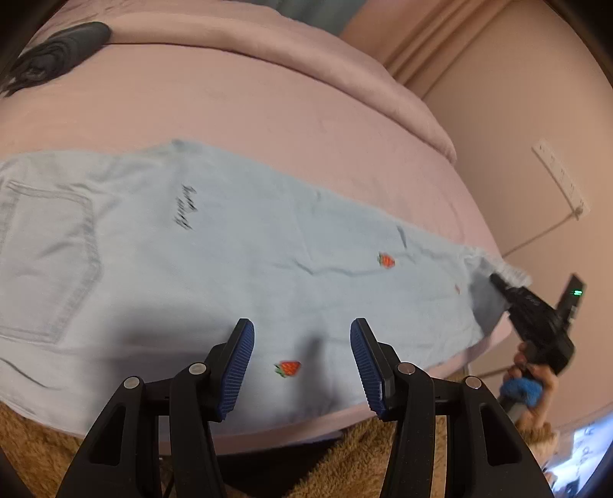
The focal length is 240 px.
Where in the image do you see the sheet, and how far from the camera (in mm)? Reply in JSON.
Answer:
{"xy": [268, 115], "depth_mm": 272}

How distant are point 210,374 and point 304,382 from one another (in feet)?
0.263

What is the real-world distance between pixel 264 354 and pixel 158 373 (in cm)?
6.3

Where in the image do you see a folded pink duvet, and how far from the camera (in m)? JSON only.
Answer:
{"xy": [344, 77], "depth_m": 0.462}

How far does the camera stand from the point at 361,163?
322 mm

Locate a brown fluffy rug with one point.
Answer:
[35,451]

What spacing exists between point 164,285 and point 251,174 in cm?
12.0

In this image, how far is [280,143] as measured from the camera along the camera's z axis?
249mm

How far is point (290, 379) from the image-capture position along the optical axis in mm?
133

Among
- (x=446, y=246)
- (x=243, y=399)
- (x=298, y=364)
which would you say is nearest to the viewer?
(x=243, y=399)

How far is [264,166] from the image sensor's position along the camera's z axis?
0.210m

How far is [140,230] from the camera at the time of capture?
4.72 inches

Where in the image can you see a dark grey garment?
(56, 49)

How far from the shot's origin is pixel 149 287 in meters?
0.109

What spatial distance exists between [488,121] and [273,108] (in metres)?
1.212

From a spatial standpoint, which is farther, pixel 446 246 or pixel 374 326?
pixel 446 246

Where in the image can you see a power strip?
[559, 180]

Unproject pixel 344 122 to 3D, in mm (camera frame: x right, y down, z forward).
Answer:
(65, -248, 381)

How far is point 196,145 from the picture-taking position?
17.4cm

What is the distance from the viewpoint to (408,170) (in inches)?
16.45

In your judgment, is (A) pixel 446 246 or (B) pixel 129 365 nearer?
(B) pixel 129 365

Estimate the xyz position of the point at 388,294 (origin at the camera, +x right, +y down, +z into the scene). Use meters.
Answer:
(0.074, 0.032, 0.213)
